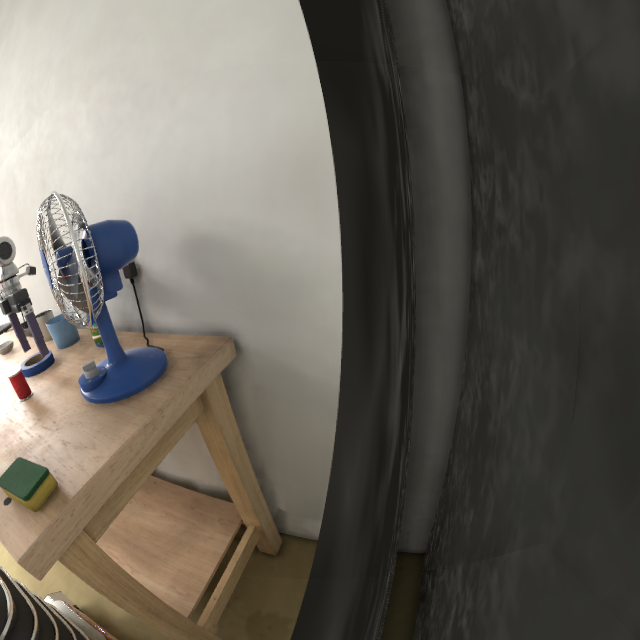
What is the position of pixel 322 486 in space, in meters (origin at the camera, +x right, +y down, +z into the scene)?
(0.007, 0.491, 0.889)

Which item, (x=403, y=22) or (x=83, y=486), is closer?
(x=83, y=486)

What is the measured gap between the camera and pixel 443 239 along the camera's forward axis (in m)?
0.52

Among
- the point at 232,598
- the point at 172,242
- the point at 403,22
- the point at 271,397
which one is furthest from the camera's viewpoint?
the point at 232,598

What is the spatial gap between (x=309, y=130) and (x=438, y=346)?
46.3 centimetres

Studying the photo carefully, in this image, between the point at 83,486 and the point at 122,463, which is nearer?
the point at 83,486

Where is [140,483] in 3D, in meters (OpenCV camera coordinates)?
(-0.335, 0.305, 0.499)

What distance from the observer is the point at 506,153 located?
255mm

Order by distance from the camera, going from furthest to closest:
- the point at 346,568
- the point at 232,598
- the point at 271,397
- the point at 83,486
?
the point at 232,598
the point at 271,397
the point at 83,486
the point at 346,568

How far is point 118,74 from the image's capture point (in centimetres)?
52.5

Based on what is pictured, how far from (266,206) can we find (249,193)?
0.142ft

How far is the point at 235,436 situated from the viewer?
798 millimetres

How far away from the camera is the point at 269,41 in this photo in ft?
1.45

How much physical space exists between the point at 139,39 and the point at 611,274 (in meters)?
0.90

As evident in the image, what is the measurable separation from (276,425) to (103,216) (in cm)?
71.7

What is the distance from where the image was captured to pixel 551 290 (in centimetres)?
18.5

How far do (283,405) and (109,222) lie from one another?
566mm

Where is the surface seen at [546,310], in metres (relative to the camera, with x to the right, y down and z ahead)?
(0.160, -0.007, 0.195)

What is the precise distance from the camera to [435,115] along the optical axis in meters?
0.44

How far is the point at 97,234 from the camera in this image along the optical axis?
1.592 feet

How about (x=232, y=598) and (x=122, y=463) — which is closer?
(x=122, y=463)

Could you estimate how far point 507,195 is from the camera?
274mm

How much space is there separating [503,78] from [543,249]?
170mm
